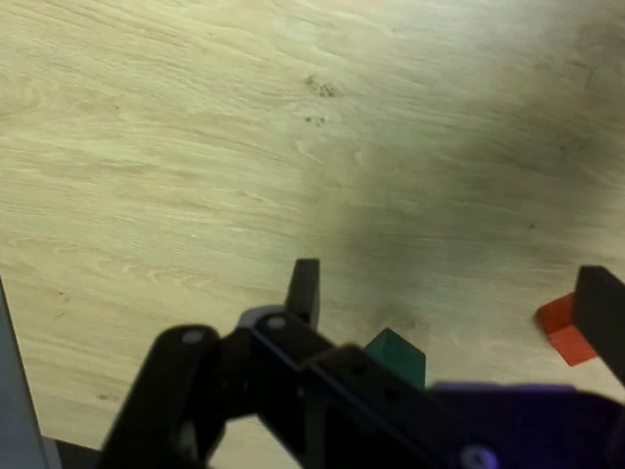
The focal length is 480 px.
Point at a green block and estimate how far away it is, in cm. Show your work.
Pixel: (402, 357)
Edges: (374, 338), (425, 375)
Size in pixels = √((425 - 374)² + (375 - 338)²) = 63 px
Physical size ≈ 6.0 cm
Distance from the camera = focal length · physical size / size in pixels = 480 · 6.0 / 63 = 45.7 cm
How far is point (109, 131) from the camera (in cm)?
42.3
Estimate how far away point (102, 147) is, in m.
0.432
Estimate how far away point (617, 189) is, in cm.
36.7
